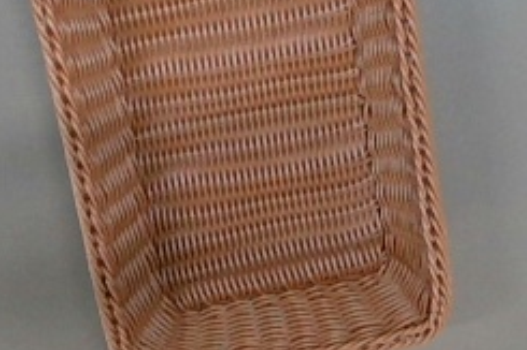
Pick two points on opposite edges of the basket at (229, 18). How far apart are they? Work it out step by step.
True size ≈ 23.9 cm
Edge pixels: (66, 154), (422, 88)
Size in the image = √((422 − 66)² + (154 − 88)²) = 362 px
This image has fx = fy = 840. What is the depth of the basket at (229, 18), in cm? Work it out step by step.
Depth = focal length × true size ÷ size in the image = 840 × 23.9 ÷ 362 = 55.5 cm
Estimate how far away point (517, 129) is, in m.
0.609
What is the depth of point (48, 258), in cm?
63.5
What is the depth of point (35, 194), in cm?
62.5
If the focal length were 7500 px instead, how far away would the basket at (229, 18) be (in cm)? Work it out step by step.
Depth = focal length × true size ÷ size in the image = 7500 × 23.9 ÷ 362 = 495.2 cm
